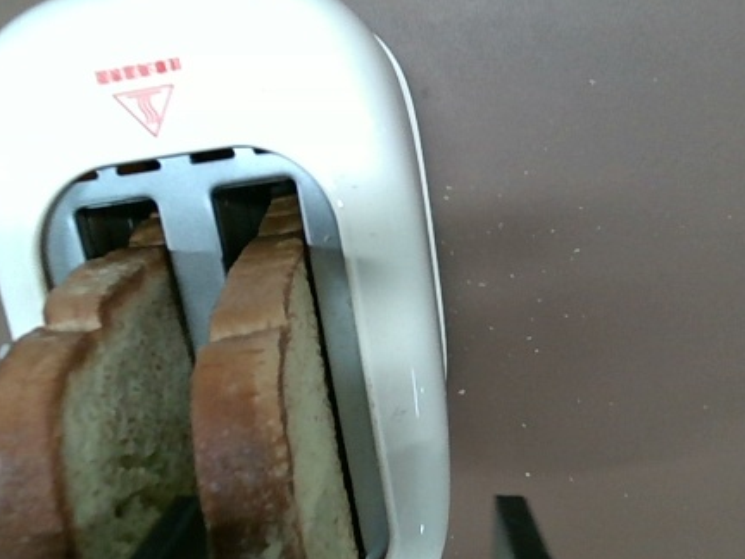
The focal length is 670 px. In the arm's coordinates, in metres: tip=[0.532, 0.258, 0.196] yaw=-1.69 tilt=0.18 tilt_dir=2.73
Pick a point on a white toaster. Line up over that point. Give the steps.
White toaster: pixel (231, 75)
Going straight down, the gripper lands at: (364, 439)
Gap right in the picture ~ -0.033 m
Gap up in the picture ~ 0.108 m
Picture right, in the arm's axes = (cos(yaw), sin(yaw)) = (cos(-1.69), sin(-1.69)) = (-0.119, -0.993)
Picture up, in the arm's axes = (-sin(yaw), cos(yaw)) = (0.993, -0.119)
Move = gap right * picture right + gap up * picture up = -0.033 * (-0.119, -0.993) + 0.108 * (0.993, -0.119) = (0.111, 0.020) m
Target = tip + move = (0.532, 0.258) + (0.111, 0.020) = (0.643, 0.278) m
Distance to move = sqrt(0.111**2 + 0.020**2) = 0.113 m
Lined up before moving (within 0.02 m)? 0.113 >= 0.02, so no
